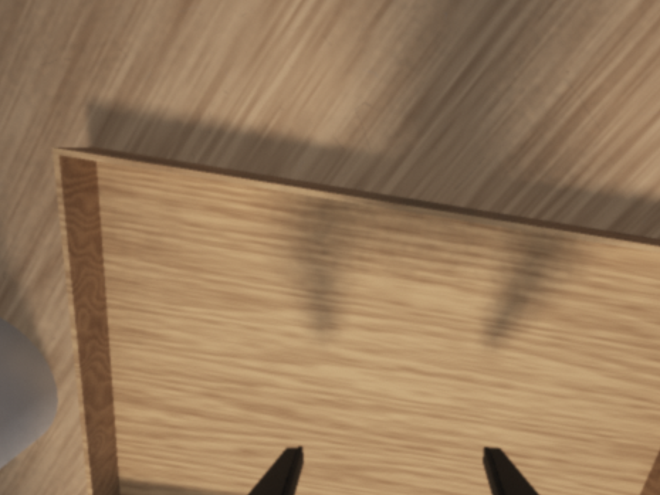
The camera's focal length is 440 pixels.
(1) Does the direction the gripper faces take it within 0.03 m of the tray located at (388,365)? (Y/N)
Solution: Y
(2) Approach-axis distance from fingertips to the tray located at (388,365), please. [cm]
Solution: Approximately 4.2 cm
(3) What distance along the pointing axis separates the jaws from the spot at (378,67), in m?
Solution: Approximately 0.045 m
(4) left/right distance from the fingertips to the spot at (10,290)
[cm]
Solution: Left 16.9 cm
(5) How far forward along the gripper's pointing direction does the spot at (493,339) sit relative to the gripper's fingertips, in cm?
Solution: Approximately 4.1 cm
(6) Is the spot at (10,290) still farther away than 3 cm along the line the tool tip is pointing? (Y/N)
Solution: Y
